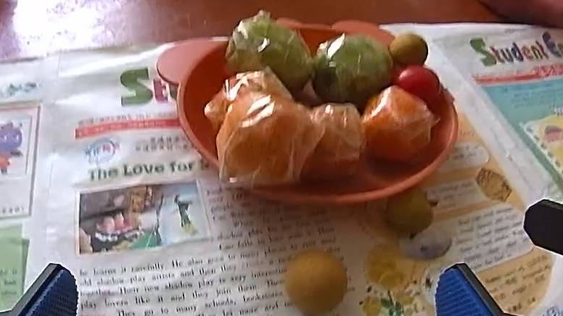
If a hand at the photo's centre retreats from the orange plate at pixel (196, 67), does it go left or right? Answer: right
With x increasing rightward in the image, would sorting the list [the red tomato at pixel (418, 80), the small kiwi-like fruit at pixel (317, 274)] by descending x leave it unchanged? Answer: yes
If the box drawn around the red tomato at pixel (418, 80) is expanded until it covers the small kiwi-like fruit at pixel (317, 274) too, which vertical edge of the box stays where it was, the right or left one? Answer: right
